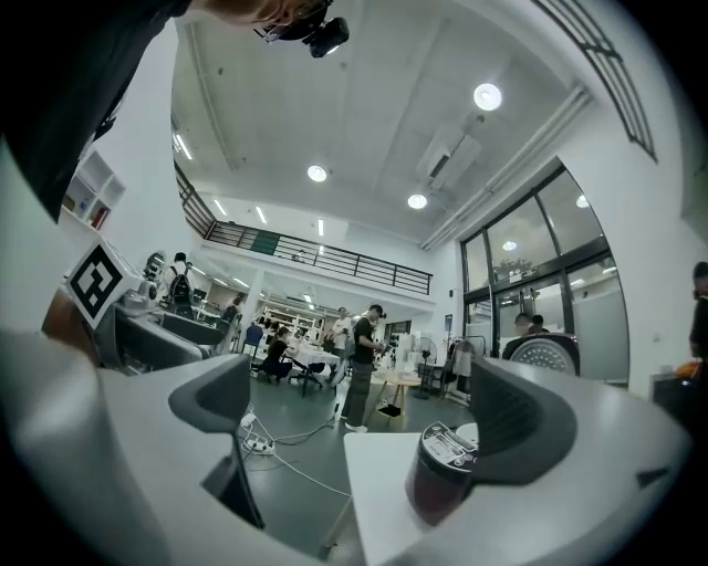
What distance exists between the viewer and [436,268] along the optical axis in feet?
17.830

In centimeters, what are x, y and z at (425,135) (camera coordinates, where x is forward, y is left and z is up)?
(300.4, -163.8, 334.3)

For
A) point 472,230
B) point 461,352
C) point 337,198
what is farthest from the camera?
point 337,198

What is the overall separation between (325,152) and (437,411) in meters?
6.547

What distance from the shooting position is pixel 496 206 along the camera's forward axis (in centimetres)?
311.7

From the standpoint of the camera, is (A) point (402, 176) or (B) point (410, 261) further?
(B) point (410, 261)

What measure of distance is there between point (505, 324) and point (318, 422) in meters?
3.876

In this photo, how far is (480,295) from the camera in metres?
3.565

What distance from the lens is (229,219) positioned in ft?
21.571

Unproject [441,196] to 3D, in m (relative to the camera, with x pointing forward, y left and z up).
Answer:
(4.301, -2.559, 2.431)

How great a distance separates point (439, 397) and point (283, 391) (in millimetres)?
3392

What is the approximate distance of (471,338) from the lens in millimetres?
3340

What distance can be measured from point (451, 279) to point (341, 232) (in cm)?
422.9

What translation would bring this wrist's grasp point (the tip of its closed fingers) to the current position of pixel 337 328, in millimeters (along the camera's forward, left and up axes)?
(3654, 388, -1114)

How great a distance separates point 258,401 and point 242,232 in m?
4.941

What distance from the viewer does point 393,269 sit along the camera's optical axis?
17.657ft

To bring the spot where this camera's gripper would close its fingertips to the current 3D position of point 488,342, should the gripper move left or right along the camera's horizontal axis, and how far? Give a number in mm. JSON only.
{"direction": "right", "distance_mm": 2995}

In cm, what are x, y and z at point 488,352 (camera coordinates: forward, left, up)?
(294.2, -295.7, -163.3)

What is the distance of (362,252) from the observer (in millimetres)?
5450

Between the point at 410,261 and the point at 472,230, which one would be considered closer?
the point at 472,230

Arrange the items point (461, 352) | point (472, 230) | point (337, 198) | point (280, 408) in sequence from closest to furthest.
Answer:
point (280, 408), point (461, 352), point (472, 230), point (337, 198)

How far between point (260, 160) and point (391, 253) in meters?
5.272

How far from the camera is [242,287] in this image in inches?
219.80

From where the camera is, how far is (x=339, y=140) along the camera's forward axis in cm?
356.4

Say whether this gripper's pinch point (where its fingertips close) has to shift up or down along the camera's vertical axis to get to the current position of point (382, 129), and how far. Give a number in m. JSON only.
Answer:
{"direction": "up", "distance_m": 3.564}

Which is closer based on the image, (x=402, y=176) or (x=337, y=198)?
(x=402, y=176)

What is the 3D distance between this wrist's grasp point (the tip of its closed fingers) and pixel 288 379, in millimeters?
3898
